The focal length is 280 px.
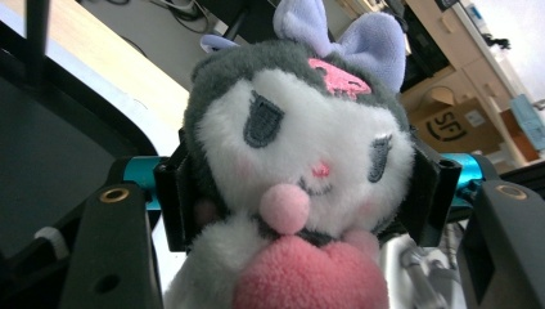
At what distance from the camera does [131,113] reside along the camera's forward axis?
0.802ft

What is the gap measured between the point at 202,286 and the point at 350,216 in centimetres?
4.2

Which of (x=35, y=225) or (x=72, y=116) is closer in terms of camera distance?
(x=35, y=225)

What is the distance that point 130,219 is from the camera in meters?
0.062

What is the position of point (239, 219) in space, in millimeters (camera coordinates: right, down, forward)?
(-8, 17, 73)

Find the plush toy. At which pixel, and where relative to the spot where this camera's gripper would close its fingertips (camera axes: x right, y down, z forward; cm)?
(302,168), offset (-0.1, -0.3, -4.1)

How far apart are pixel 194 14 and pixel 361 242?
1545 mm

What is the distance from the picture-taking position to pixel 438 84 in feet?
6.765

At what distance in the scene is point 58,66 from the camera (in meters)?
0.221

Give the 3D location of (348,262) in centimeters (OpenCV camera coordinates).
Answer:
(1.8, 2.5, 6.4)

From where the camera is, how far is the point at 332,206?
7.3 cm

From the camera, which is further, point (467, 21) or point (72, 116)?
point (467, 21)

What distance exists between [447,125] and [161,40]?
186.7 cm

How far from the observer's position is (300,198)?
68mm

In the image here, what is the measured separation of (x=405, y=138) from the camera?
0.084m

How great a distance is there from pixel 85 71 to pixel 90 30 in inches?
4.24

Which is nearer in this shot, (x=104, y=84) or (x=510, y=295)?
(x=510, y=295)

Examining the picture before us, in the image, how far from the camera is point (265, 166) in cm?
7.1
